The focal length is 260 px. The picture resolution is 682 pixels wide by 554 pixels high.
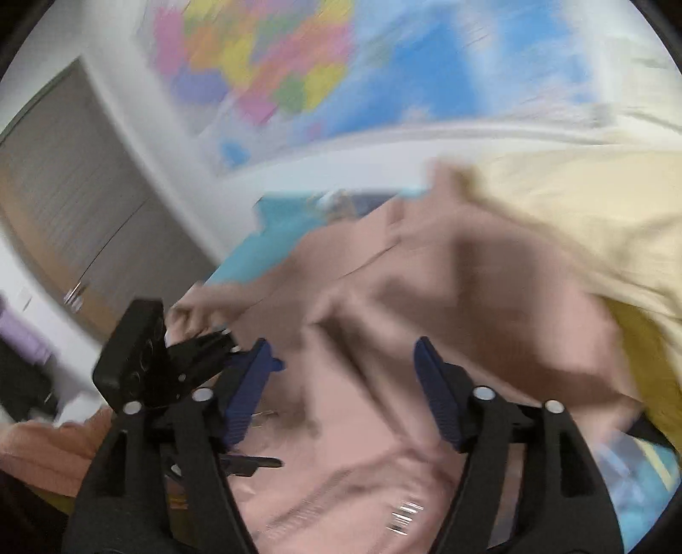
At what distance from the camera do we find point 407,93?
0.828 ft

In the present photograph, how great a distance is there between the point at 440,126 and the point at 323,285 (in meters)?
0.257

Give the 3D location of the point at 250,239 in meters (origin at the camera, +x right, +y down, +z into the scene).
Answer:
(-0.231, -0.109, 0.645)

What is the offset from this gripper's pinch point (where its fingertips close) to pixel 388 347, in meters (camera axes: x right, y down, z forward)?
(0.044, 0.026, 0.114)

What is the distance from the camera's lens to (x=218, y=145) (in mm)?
598

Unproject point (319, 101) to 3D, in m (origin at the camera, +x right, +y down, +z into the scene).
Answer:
(-0.033, -0.277, 0.335)

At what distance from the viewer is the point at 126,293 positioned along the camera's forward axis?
1.131m

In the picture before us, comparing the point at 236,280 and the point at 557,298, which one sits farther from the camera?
the point at 236,280

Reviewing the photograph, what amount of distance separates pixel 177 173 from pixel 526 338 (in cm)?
133.2

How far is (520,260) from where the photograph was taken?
0.184 metres

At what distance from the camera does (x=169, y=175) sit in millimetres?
1103

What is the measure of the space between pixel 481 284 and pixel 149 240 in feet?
5.162

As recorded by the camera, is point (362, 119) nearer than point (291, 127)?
Yes

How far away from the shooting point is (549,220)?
0.516ft

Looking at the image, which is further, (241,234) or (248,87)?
(241,234)

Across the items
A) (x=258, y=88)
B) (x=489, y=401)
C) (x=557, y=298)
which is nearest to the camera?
(x=489, y=401)

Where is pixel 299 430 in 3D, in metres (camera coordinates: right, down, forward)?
(-0.043, 0.155, 0.243)

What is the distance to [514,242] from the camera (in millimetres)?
190

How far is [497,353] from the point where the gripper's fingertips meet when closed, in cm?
13.9

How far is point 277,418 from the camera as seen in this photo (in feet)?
0.860

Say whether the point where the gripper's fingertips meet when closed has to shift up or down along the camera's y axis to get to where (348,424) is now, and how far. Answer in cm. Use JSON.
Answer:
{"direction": "down", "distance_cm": 10.0}

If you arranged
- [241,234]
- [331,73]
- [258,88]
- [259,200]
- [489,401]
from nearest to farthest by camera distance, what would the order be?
[489,401] → [331,73] → [258,88] → [259,200] → [241,234]

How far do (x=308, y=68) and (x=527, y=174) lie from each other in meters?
0.325

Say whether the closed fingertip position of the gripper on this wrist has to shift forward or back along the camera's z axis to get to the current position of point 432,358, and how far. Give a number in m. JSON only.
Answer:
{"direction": "back", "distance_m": 0.036}

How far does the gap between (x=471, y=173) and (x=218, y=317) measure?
1.319 feet

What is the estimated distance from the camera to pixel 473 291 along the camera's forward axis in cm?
21.6
